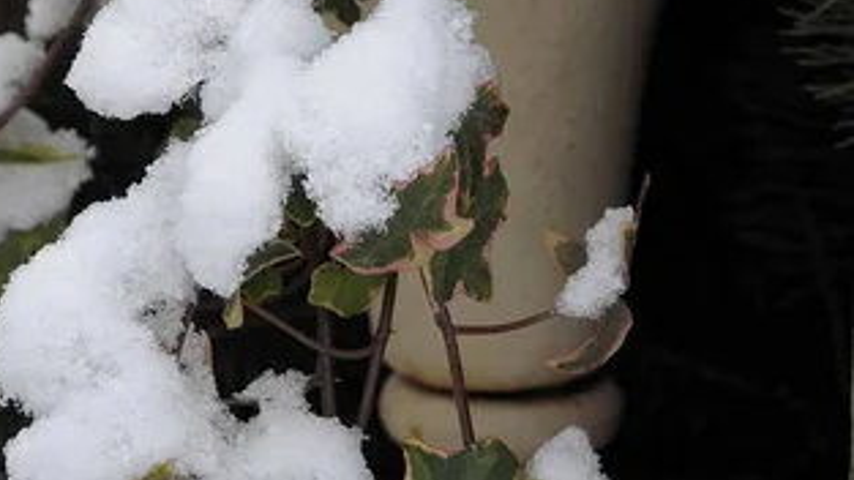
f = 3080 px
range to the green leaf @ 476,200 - 96cm
